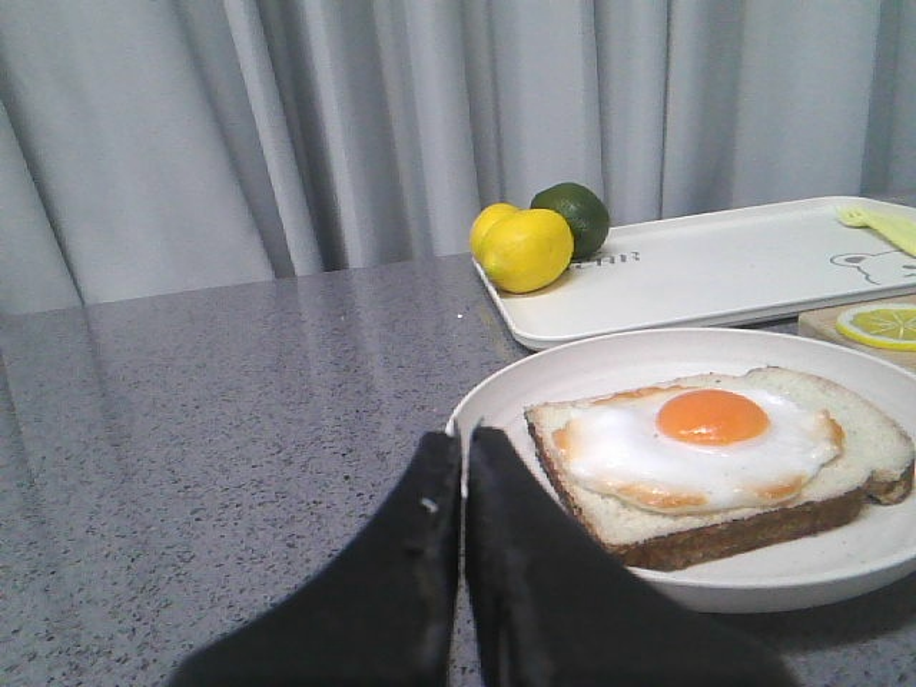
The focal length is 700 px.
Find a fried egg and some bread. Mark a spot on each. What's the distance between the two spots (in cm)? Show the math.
Fried egg: at (676, 450), depth ≈ 26.6 cm
Bread: at (873, 468), depth ≈ 25.2 cm
Offset in the image plane ≈ 6.6 cm
Depth offset = 26.6 - 25.2 = 1.4 cm
Total distance = √(offset in the image plane² + depth offset²) = √(6.6² + 1.4²) = 6.7 cm
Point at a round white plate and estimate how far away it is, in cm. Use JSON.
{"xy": [822, 580], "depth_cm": 18.8}
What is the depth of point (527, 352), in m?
0.45
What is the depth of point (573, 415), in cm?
29.8
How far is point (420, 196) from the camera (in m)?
0.74
